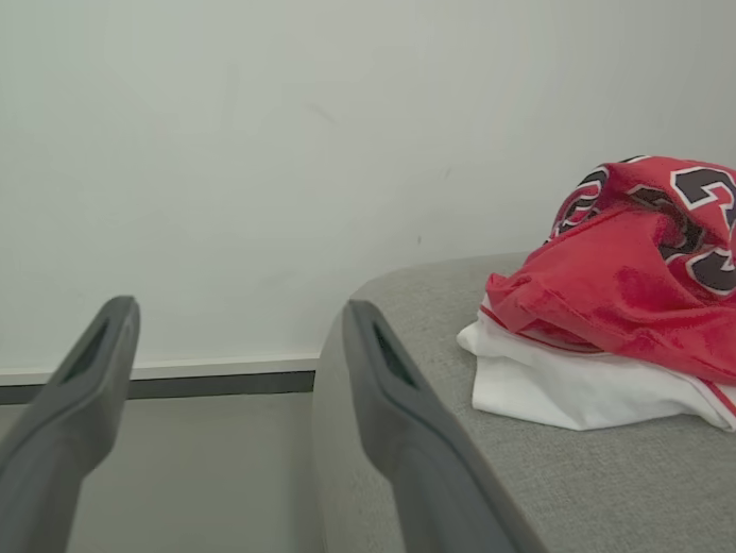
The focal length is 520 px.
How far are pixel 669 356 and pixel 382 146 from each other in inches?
17.75

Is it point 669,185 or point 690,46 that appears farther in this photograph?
point 690,46

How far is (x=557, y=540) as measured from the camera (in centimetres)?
25.5

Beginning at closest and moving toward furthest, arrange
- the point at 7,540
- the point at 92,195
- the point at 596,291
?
1. the point at 7,540
2. the point at 596,291
3. the point at 92,195

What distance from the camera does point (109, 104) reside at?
57.7cm

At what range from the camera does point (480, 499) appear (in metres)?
0.070

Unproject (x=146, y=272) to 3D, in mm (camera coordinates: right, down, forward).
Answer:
(-312, -6, 688)

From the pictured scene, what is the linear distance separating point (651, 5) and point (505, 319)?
52.5 cm

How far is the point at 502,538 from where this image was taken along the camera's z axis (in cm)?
6.5

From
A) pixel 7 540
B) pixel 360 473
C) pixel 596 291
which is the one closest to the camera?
pixel 7 540

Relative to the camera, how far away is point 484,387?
0.330m

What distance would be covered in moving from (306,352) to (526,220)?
1.188ft

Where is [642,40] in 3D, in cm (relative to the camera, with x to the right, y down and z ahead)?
(31.3, -27.4, 67.7)

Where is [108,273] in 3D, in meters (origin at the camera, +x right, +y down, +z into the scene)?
(-0.364, -0.004, 0.676)

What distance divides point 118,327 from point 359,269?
0.664 metres

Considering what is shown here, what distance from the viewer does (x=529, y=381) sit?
12.82 inches

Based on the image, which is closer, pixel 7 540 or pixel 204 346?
pixel 7 540

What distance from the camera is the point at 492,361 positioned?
0.350 meters

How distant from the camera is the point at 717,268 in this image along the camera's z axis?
308mm

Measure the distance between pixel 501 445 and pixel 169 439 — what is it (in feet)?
1.886

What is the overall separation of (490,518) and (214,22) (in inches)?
24.46

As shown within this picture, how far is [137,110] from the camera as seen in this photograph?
0.588 m

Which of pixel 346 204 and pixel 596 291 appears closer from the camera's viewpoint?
pixel 596 291
